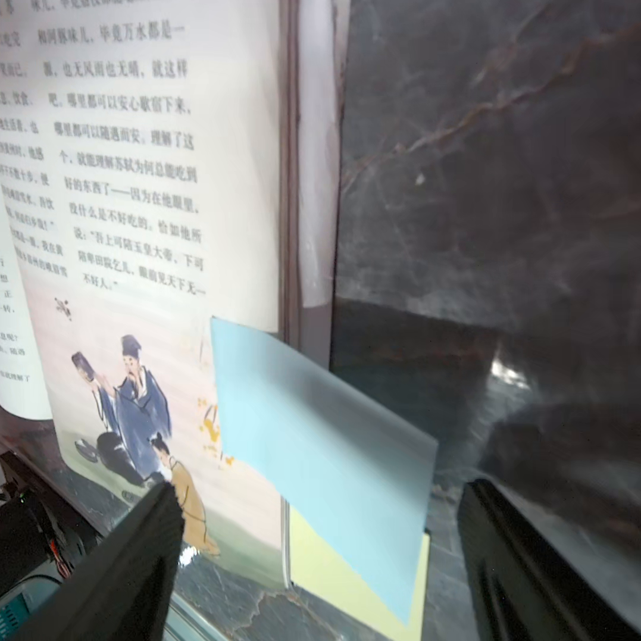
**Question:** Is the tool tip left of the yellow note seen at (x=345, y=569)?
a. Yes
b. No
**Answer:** a. Yes

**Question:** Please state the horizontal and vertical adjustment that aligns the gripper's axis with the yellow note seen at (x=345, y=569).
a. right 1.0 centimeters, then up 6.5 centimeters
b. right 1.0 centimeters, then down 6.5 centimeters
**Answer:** b. right 1.0 centimeters, then down 6.5 centimeters

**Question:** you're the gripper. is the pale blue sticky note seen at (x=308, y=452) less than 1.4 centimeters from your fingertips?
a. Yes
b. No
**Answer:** b. No

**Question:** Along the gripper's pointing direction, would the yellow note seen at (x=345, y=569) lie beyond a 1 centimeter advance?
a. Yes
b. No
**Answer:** a. Yes

